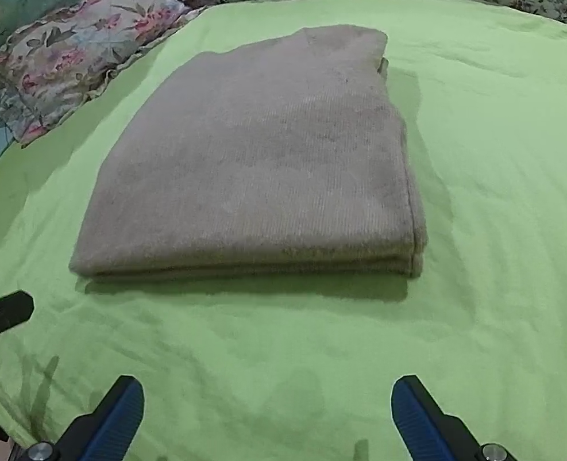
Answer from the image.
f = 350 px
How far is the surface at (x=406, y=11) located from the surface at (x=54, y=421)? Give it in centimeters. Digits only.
60.1
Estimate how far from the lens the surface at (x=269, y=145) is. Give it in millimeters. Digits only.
221
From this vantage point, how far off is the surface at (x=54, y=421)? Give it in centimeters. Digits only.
17.5
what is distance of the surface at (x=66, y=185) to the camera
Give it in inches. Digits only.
14.1
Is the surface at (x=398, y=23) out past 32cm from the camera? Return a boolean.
True
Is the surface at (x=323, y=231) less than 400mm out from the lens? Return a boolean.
True
